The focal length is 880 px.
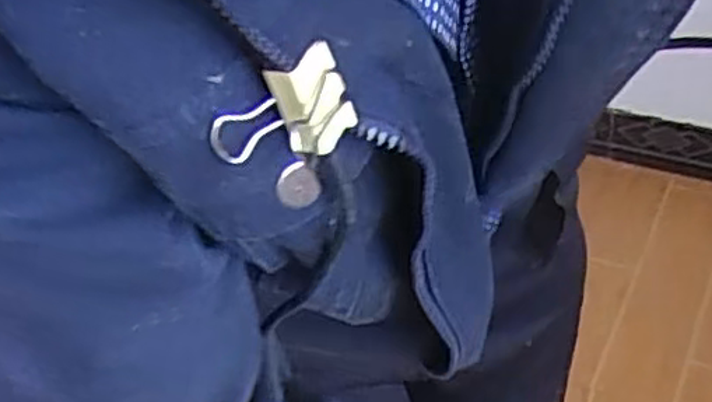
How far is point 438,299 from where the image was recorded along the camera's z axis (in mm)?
353

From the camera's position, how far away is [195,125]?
0.730ft

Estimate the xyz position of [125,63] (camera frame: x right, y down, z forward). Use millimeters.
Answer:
(-56, -33, 210)

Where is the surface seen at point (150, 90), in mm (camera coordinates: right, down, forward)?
(-50, -27, 214)

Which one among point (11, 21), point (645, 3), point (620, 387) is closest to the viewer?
point (11, 21)

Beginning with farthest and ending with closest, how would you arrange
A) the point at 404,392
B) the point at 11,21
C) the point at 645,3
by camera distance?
the point at 404,392
the point at 645,3
the point at 11,21

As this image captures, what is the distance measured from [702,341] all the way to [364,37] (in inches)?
53.13

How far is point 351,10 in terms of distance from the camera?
23.2 cm

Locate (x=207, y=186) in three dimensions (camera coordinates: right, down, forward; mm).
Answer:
(-40, -4, 238)

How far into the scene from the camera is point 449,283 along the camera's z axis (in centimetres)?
35.0

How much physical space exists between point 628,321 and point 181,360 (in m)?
1.315

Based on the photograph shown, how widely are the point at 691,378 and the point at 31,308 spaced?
130.5 cm

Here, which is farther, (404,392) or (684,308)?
(684,308)

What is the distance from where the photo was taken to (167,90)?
21.6 cm

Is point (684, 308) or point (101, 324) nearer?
point (101, 324)

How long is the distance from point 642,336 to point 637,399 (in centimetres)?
13.0

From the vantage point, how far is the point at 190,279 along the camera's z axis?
283 millimetres

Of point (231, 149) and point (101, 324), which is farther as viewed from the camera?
point (101, 324)

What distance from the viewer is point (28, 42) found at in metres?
0.200

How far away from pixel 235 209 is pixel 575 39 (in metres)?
0.116

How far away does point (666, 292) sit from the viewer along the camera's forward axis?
59.94 inches

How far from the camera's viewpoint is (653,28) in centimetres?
27.3

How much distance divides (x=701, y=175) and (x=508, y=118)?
4.832 feet
